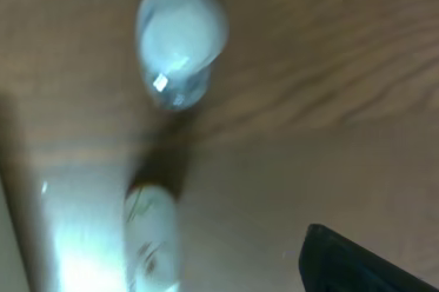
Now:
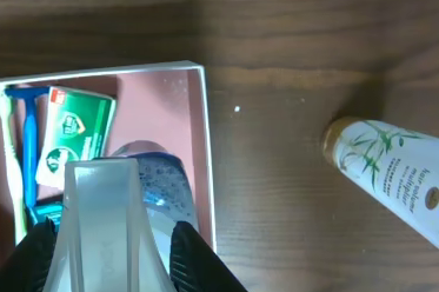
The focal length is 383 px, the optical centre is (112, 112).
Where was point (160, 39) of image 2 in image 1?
out of view
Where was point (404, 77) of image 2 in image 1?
[185, 138]
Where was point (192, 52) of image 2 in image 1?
out of view
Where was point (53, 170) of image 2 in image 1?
out of view
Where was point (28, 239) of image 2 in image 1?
on the gripper
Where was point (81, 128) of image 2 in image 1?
out of view
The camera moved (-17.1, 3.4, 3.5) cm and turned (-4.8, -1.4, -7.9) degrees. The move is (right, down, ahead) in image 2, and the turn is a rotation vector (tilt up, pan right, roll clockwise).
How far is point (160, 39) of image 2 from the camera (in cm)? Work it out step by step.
Match in image 1: out of view, so can't triangulate
Depth ≈ 33.0 cm
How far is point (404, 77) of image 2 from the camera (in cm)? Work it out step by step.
Match in image 1: (185, 138)
Lens distortion: small
Corrected for the turn = (185, 138) rotated by (4.8, 1.4, 7.9) degrees = (192, 116)
Shift in x = 192 - 404 = -212 px
Pixels from centre = 192 - 112 = 80 px
Depth = (focal length × move right - pixels from centre × move ahead) / shift = (383 × (-17.1) - 80 × 3.5) / (-212) = (-6549.3 - 280) / (-212) = -6829.3 / (-212) = 32.2 cm
